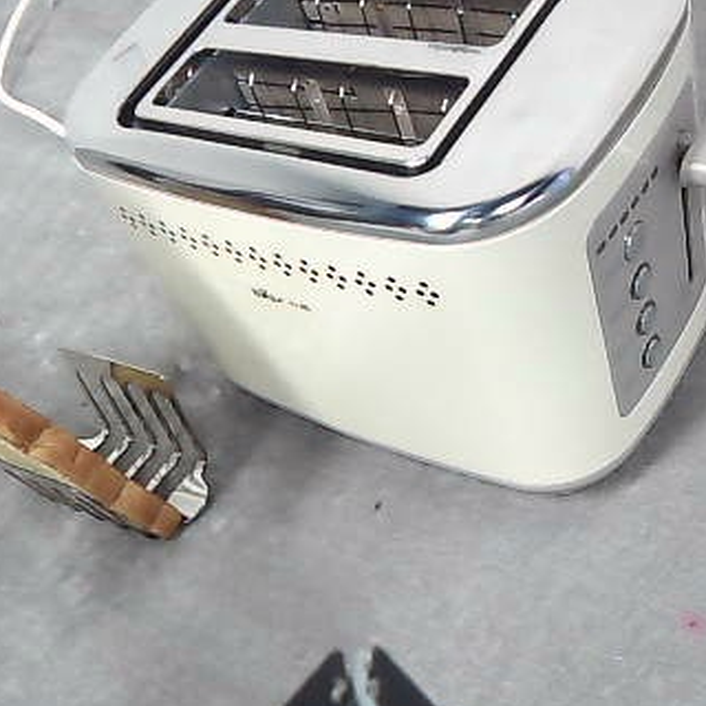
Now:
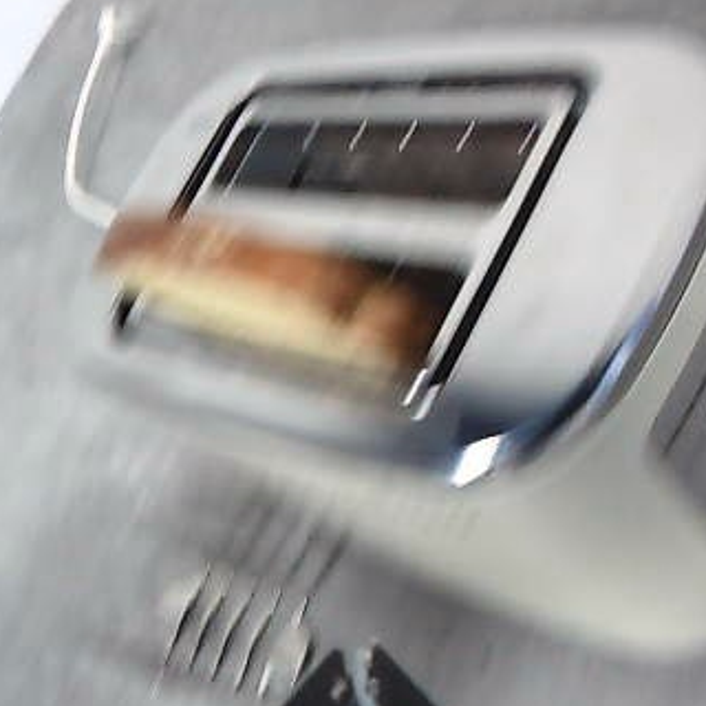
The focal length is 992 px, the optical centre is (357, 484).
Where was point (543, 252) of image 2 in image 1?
[528, 75]
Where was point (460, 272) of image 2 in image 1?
[455, 86]
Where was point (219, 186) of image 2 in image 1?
[230, 22]
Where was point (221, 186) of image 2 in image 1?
[232, 22]
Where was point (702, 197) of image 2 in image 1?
[655, 50]
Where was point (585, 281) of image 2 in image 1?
[561, 95]
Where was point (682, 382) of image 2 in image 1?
[618, 197]
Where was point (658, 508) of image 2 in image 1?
[579, 308]
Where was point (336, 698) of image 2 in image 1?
on the gripper
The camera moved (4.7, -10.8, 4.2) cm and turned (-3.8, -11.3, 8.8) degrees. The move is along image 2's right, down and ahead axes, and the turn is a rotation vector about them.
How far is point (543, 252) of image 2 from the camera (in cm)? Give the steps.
In image 1: (528, 75)
Lens distortion: small
Without the rotation = (528, 75) rotated by (3.8, 11.3, -8.8) degrees = (670, -66)
Parallax in y = -66 − 252 = -318 px
Pixels from centre = -66 − 484 = -550 px
Depth = (focal length × move down − pixels from centre × move ahead) ÷ parallax = (992 × (-10.8) − (-550) × 4.2) ÷ (-318) = (-10713.6 − (-2310)) ÷ (-318) = -8403.6 ÷ (-318) = 26.4 cm
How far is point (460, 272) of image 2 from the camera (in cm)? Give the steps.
In image 1: (455, 86)
Lens distortion: small
Without the rotation = (455, 86) rotated by (3.8, 11.3, -8.8) degrees = (592, -35)
Parallax in y = -35 − 272 = -307 px
Pixels from centre = -35 − 484 = -519 px
Depth = (focal length × move down − pixels from centre × move ahead) ÷ parallax = (992 × (-10.8) − (-519) × 4.2) ÷ (-307) = (-10713.6 − (-2179.8)) ÷ (-307) = -8533.8 ÷ (-307) = 27.8 cm
